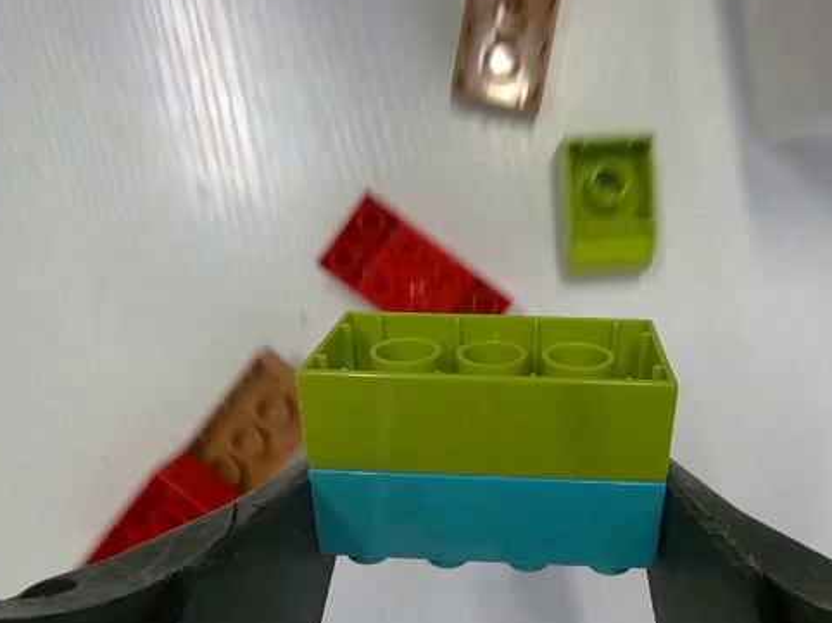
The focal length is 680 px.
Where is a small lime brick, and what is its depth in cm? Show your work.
Pixel: (606, 201)
Endpoints: (604, 136), (608, 272)
Apparent span = √((608 − 604)² + (272 − 136)²) = 136 px
Actual span ≈ 4.7 cm
Depth = focal length × actual span / apparent span = 680 × 4.7 / 136 = 23.5 cm
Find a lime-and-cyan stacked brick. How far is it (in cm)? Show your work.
Pixel: (487, 439)
Endpoints: (306, 437), (670, 447)
Apparent span = √((670 − 306)² + (447 − 437)²) = 364 px
Actual span ≈ 6.3 cm
Depth = focal length × actual span / apparent span = 680 × 6.3 / 364 = 11.8 cm
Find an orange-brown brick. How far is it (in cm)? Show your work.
Pixel: (510, 42)
Endpoints: (461, 30), (551, 47)
Apparent span = √((551 − 461)² + (47 − 30)²) = 92 px
Actual span ≈ 3.2 cm
Depth = focal length × actual span / apparent span = 680 × 3.2 / 92 = 23.7 cm
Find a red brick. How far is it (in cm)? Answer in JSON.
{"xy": [409, 270], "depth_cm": 23.2}
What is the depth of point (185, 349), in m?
0.250
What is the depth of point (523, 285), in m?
0.256
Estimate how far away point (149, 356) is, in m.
0.250
